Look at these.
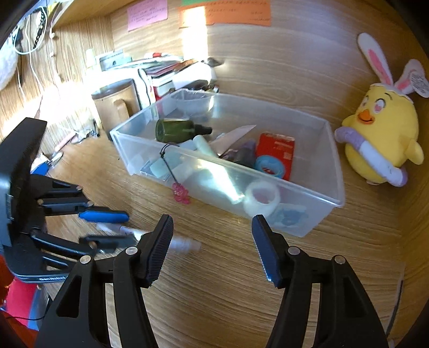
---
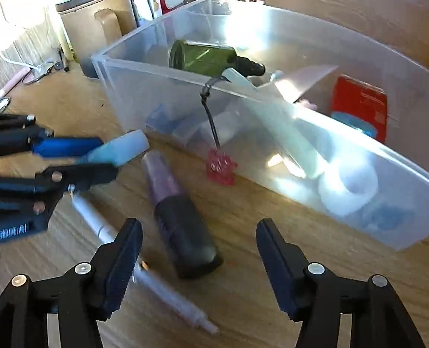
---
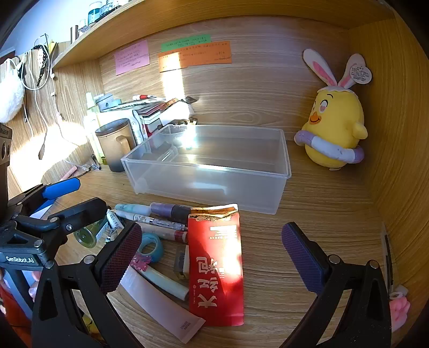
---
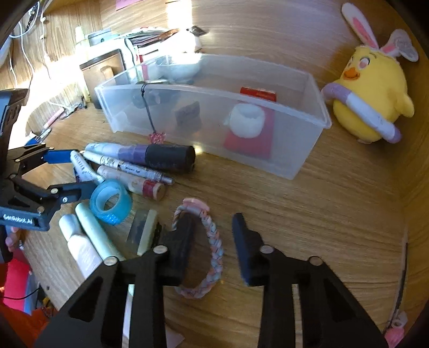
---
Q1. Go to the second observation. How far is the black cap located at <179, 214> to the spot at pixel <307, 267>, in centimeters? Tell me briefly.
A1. Around 7.5 cm, point to point.

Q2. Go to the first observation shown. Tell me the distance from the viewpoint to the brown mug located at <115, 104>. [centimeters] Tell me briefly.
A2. Roughly 22.7 cm.

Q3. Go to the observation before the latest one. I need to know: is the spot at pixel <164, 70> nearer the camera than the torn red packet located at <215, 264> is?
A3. no

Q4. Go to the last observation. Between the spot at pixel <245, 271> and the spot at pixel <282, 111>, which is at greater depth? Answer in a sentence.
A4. My answer is the spot at pixel <282, 111>.

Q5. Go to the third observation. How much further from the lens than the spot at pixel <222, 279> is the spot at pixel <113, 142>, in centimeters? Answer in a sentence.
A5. The spot at pixel <113, 142> is 17.4 cm farther back.

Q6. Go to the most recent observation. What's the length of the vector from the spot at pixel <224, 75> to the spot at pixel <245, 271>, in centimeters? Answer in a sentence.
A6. It comes to 27.2 cm.

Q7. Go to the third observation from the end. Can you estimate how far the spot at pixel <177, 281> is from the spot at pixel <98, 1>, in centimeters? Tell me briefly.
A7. Roughly 26.1 cm.

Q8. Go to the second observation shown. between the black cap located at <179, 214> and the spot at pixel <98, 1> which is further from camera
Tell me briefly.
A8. Farther: the spot at pixel <98, 1>

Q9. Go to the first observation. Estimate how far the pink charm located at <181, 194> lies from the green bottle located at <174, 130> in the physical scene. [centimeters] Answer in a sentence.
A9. I'd say 9.6 cm.

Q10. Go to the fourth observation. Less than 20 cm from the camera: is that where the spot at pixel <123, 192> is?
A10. yes

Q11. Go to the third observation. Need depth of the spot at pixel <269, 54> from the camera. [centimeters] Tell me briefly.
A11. Maybe 30.0 cm.

